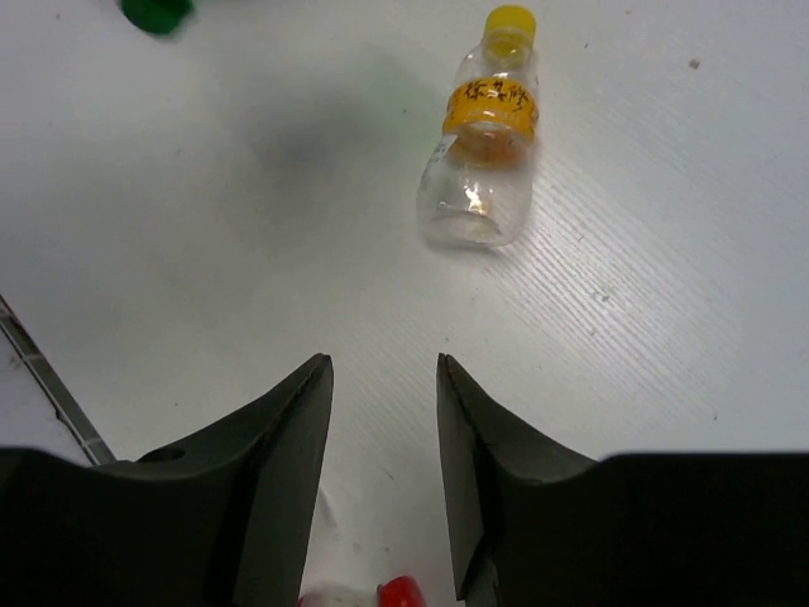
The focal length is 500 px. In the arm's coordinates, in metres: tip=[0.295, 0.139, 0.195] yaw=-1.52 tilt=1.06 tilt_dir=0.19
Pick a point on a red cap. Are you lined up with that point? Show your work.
Red cap: pixel (406, 588)
Where the gripper would land if lowered vertically: (459, 379)
Error right in the image ~ -0.030 m
Error up in the image ~ -0.125 m
Image right, in the arm's axes = (cos(yaw), sin(yaw)) = (cos(-1.52), sin(-1.52)) = (0.051, -0.999)
Image up, in the arm's axes = (-sin(yaw), cos(yaw)) = (0.999, 0.051)
Move = error right * image right + error up * image up = -0.030 * (0.051, -0.999) + (-0.125) * (0.999, 0.051) = (-0.126, 0.024) m
Target = tip + move = (0.295, 0.139) + (-0.126, 0.024) = (0.169, 0.163) m
Length of the move = sqrt((-0.126)**2 + 0.024**2) = 0.128 m
Lined up (within 0.02 m)? 0.128 >= 0.02, so no
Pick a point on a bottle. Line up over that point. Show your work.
Bottle: pixel (475, 189)
Where the gripper would land if lowered vertically: (459, 379)
Error right in the image ~ 0.016 m
Error up in the image ~ 0.107 m
Image right, in the arm's axes = (cos(yaw), sin(yaw)) = (cos(-1.52), sin(-1.52)) = (0.051, -0.999)
Image up, in the arm's axes = (-sin(yaw), cos(yaw)) = (0.999, 0.051)
Move = error right * image right + error up * image up = 0.016 * (0.051, -0.999) + 0.107 * (0.999, 0.051) = (0.108, -0.011) m
Target = tip + move = (0.295, 0.139) + (0.108, -0.011) = (0.403, 0.128) m
Length of the move = sqrt(0.108**2 + (-0.011)**2) = 0.109 m
Lined up before moving (within 0.02 m)? 0.109 >= 0.02, so no
